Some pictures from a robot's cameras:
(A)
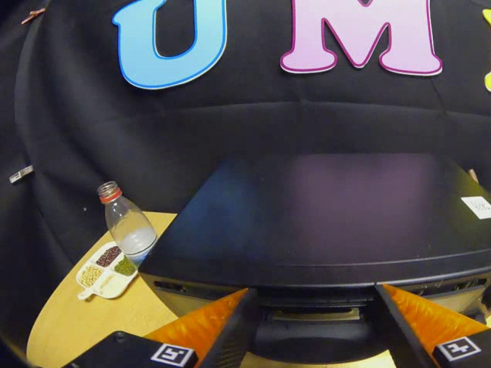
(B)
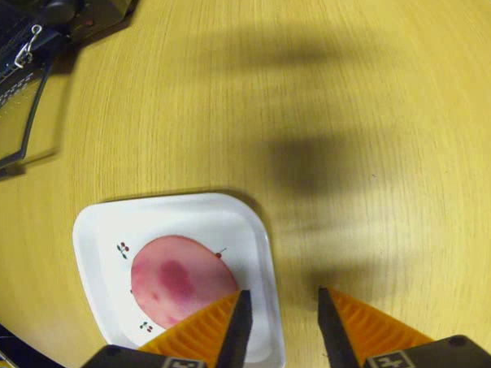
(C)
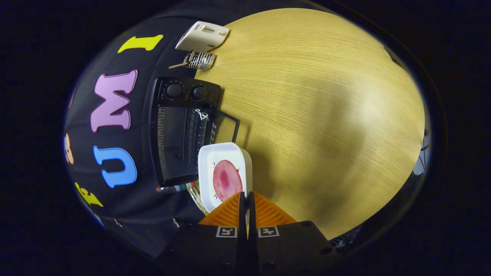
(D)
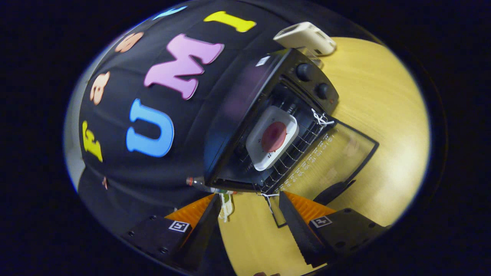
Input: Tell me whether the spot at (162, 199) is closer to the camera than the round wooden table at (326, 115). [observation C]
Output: nope
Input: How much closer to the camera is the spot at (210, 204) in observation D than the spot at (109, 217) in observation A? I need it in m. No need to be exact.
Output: 0.18 m
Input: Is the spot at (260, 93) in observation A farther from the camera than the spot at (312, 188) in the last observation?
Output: yep
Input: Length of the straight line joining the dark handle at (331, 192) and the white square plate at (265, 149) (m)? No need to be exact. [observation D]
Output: about 0.18 m
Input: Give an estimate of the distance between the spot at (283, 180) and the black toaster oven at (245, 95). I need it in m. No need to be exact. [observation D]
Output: about 0.24 m
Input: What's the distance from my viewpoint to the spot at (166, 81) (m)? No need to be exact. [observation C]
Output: about 0.20 m
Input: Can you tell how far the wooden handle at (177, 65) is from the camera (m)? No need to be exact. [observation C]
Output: about 0.34 m
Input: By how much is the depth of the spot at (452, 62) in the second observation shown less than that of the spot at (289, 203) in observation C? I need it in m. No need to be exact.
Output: 0.08 m
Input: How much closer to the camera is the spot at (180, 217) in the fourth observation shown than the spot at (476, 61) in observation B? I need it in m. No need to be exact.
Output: 0.06 m
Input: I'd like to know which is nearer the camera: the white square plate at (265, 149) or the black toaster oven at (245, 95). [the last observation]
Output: the black toaster oven
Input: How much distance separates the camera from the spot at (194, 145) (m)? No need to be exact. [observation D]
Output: about 0.61 m
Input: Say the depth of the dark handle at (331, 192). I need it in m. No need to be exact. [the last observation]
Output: about 0.19 m
